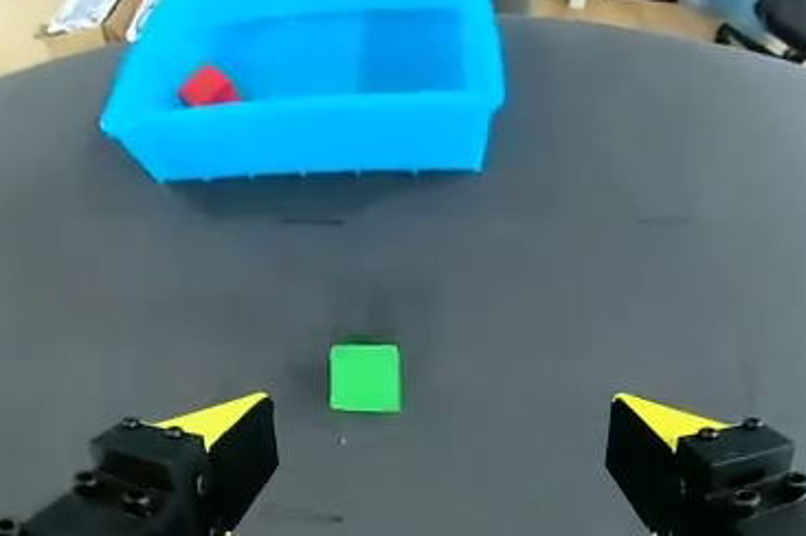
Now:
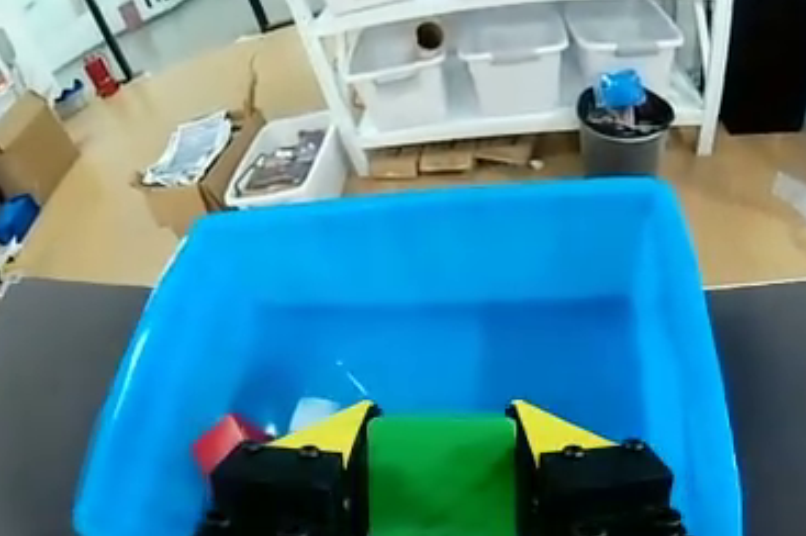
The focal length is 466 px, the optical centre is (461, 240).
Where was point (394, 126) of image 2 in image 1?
out of view
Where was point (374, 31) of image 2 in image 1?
out of view
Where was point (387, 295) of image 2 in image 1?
[304, 10]
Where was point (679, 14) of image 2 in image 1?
out of view
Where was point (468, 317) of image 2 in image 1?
[354, 21]
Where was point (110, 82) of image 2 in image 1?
out of view
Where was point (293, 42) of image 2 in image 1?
out of view
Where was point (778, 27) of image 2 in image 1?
out of view
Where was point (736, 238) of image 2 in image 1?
hidden
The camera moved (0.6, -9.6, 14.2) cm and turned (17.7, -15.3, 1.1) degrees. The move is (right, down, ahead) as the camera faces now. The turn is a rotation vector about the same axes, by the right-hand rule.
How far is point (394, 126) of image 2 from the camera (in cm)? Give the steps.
Same point in image 1: out of view, so can't triangulate
Depth by eye ≈ 139.5 cm
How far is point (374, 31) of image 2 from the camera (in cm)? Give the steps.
Same point in image 1: out of view, so can't triangulate
Depth by eye ≈ 136.0 cm
